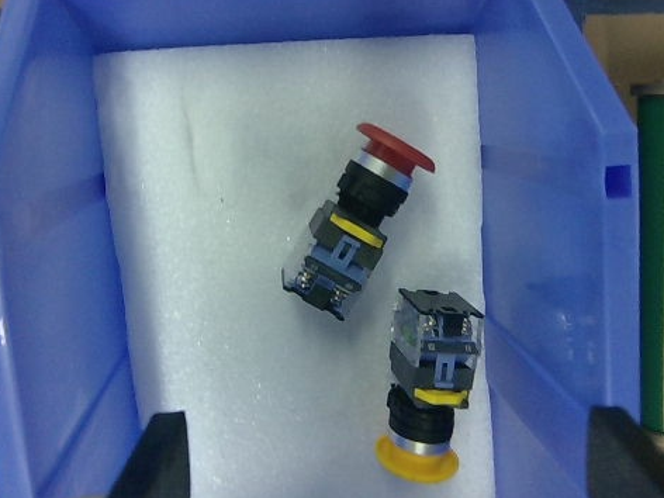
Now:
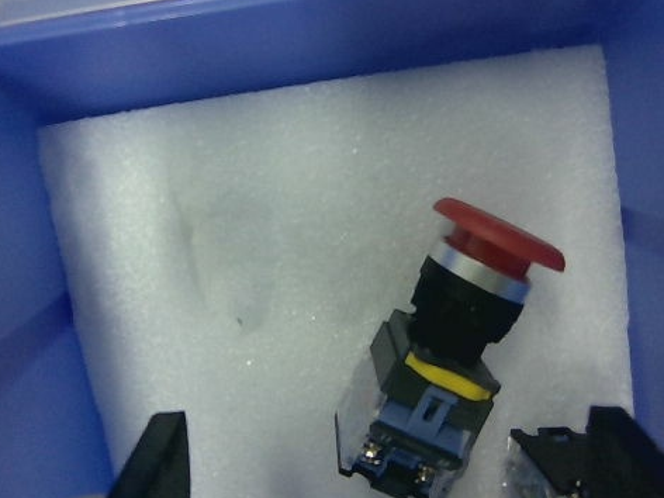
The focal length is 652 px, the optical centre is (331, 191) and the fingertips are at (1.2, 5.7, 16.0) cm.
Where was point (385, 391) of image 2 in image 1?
[315, 237]
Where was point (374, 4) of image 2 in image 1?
out of view
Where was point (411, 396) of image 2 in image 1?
[332, 241]
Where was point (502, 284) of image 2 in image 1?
[396, 176]
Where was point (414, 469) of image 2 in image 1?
[330, 290]
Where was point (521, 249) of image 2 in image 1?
[409, 155]
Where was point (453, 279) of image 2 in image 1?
[365, 171]
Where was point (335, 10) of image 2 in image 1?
out of view
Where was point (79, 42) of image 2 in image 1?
out of view
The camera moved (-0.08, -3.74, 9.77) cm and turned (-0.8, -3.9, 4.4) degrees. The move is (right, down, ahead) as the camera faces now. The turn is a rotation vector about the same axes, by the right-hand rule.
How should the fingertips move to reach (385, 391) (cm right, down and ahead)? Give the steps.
Match in image 1: (315, 237)
Lens distortion: small
Corrected for the turn = (315, 237) rotated by (0.8, 3.9, -4.4) degrees = (363, 227)
Parallax in y = 227 - 391 = -164 px
Pixels from centre = 227 - 191 = 36 px
Depth = (focal length * move down - pixels from centre * move ahead) / parallax = (652 * (-3.74) - 36 * 9.77) / (-164) = (-2438.48 - 351.72) / (-164) = -2790.2 / (-164) = 17.0 cm
Right of the camera = (x - centre x) * depth / focal length = (385 - 331) * 17.0 / 652 = 1.4 cm
Down from the camera = (y - centre y) * depth / focal length = (391 - 191) * 17.0 / 652 = 5.2 cm
Offset = (right, down, depth) - fingertips = (1.4, 5.2, 17.0) - (1.2, 5.7, 16.0) = (0.2, -0.5, 1.0) cm
Would the fingertips close on that exact spot? maybe
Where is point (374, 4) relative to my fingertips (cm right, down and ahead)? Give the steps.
Match in image 1: out of view, so can't triangulate
Depth by eye: about 16.6 cm
Right of the camera = (x - centre x) * depth / focal length = (374 - 331) * 16.6 / 652 = 1.1 cm
Down from the camera = (y - centre y) * depth / focal length = (4 - 191) * 16.6 / 652 = -4.8 cm
Offset = (right, down, depth) - fingertips = (1.1, -4.8, 16.6) - (1.2, 5.7, 16.0) = (-0.1, -10.5, 0.6) cm
Would the fingertips close on that exact spot? no
